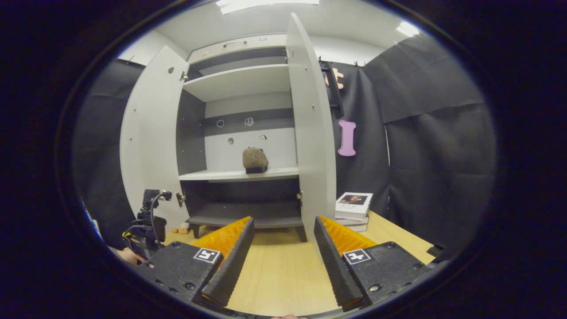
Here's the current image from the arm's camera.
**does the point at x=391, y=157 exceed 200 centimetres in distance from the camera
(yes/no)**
No.

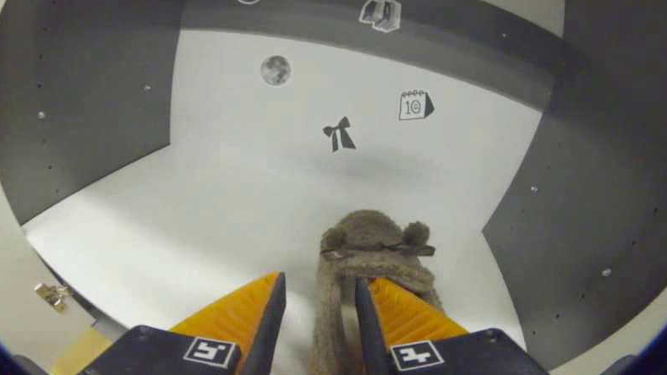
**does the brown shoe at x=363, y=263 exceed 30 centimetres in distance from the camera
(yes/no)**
No.

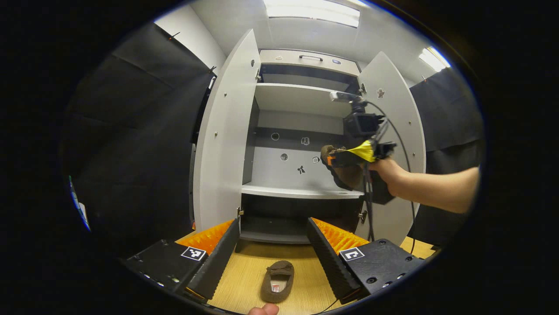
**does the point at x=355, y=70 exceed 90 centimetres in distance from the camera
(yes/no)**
No.

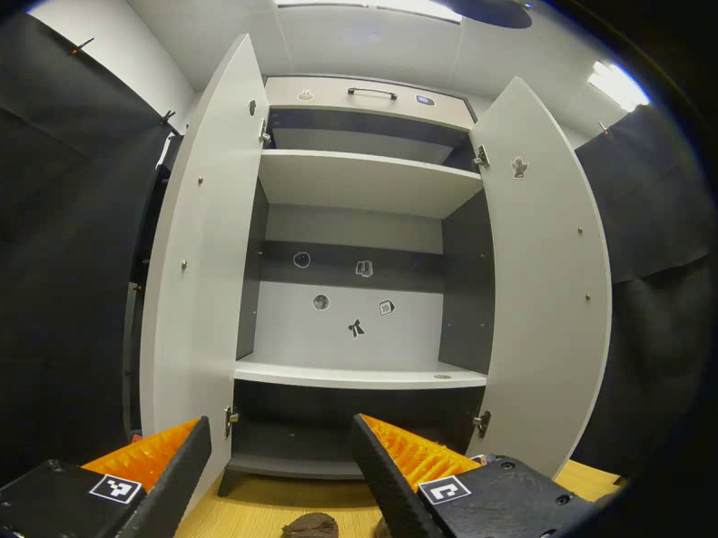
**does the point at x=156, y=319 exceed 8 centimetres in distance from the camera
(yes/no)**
Yes.

